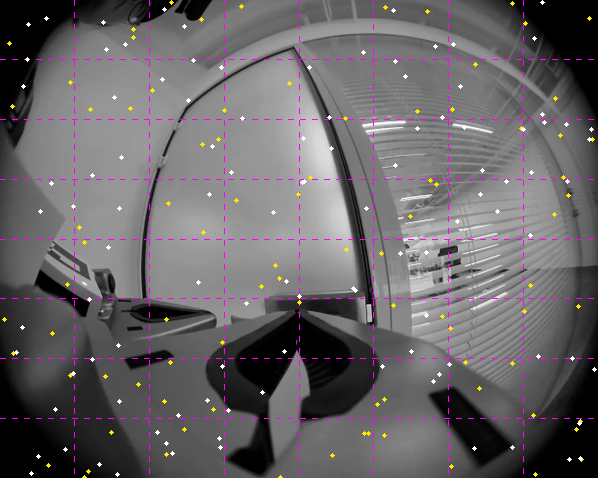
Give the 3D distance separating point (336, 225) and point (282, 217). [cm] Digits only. 11
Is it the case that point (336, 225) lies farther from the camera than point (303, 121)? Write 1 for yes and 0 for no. 0
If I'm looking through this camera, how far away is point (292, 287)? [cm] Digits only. 25
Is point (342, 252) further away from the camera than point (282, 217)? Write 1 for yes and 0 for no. 0
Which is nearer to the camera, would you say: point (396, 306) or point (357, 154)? point (396, 306)
